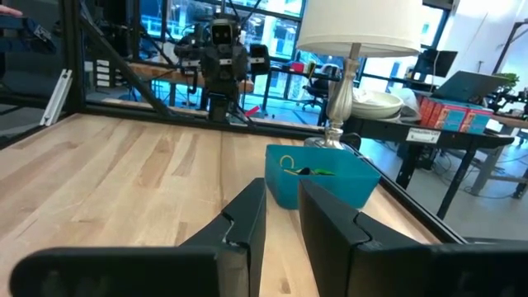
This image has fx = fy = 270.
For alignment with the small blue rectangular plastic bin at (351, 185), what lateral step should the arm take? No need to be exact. 13 cm right to line up with the small blue rectangular plastic bin.
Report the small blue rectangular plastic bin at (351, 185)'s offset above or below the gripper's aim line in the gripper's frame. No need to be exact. The up/down move of the end effector in its own frame that lines it up with the small blue rectangular plastic bin at (351, 185) is 16 cm down.
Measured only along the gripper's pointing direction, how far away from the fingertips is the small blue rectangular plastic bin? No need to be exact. The small blue rectangular plastic bin is 30 cm ahead.
